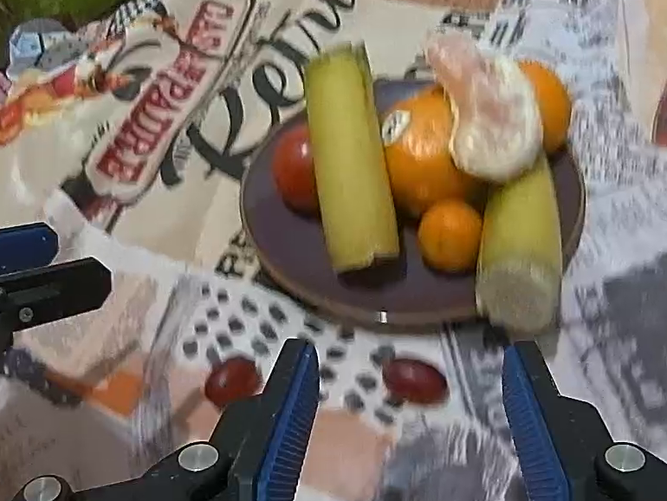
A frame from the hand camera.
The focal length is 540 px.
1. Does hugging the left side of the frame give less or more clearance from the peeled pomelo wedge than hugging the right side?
More.
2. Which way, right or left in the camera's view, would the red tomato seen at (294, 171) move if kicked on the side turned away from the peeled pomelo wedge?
Right.
